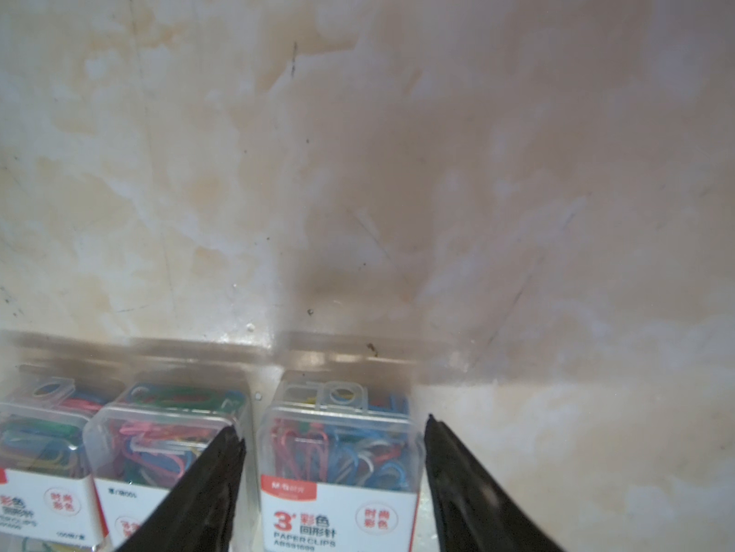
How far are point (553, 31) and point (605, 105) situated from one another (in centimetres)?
2.3

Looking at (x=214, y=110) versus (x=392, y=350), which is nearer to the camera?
(x=214, y=110)

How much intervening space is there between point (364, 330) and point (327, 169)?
0.05 metres

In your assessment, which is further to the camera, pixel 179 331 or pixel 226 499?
pixel 179 331

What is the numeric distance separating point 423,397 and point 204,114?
0.377 ft

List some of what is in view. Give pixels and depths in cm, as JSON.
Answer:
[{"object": "end case", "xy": [341, 459], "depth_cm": 9.8}]

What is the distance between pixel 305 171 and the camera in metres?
0.09

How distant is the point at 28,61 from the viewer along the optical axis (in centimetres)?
8.0

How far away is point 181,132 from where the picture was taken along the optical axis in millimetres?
87

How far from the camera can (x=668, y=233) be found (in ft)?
0.33

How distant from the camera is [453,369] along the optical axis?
0.374 feet

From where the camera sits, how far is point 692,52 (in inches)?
3.37

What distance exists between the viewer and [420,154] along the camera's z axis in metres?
0.09

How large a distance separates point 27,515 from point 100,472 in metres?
0.04

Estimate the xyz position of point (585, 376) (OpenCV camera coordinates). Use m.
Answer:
(0.073, 0.032, 0.115)

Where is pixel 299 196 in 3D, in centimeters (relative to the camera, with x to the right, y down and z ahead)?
(-2.2, -2.3, 9.4)

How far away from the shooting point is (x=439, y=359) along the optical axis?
0.370 feet
